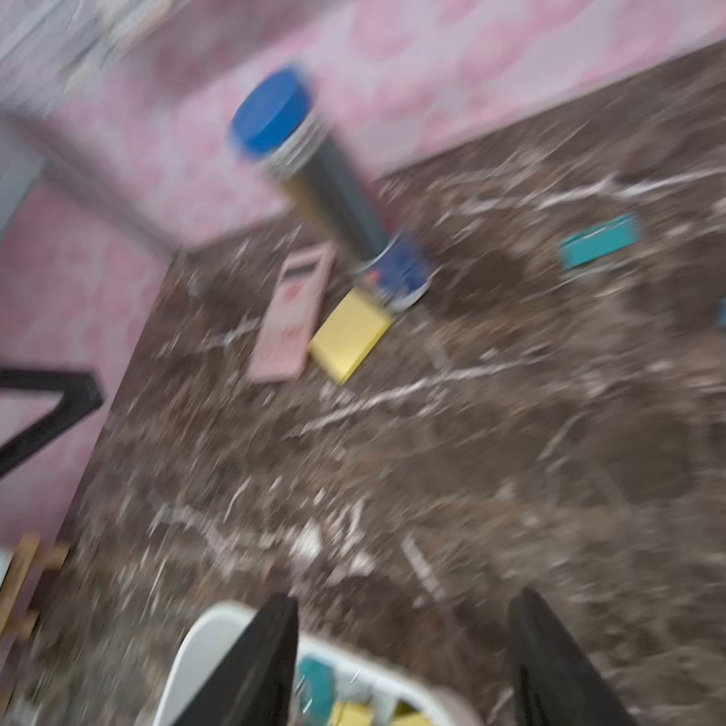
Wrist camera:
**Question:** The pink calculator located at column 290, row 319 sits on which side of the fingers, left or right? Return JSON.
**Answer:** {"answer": "left"}

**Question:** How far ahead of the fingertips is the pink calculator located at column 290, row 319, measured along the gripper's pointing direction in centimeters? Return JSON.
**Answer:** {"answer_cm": 41.0}

